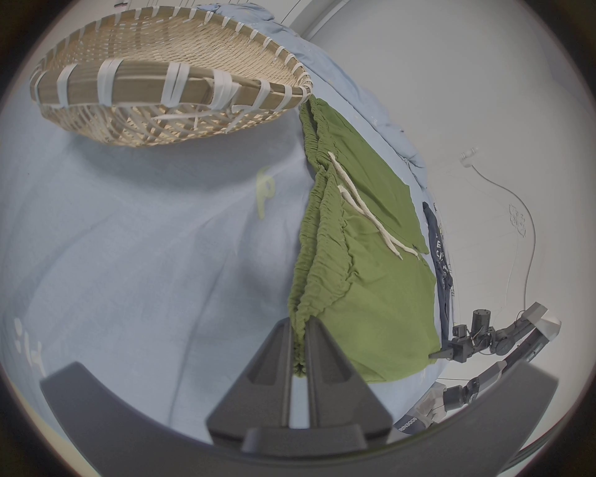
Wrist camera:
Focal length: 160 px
Operator: For this image, determine the depth of the surface at (165, 251). [mm] A rough figure will do. Format: JSON
Robot: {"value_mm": 84}
Operator: I'd like the distance from the camera to the surface at (366, 191). [mm] A rough figure will do. Format: JSON
Robot: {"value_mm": 225}
Operator: In the actual world, the surface at (165, 251) is how far from the surface at (301, 383) (mm)? A rough figure will do. Format: JSON
Robot: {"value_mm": 147}
Operator: Please verify whether the lens is less than 60 millimetres from the surface at (254, 330). Format: JSON
Robot: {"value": false}
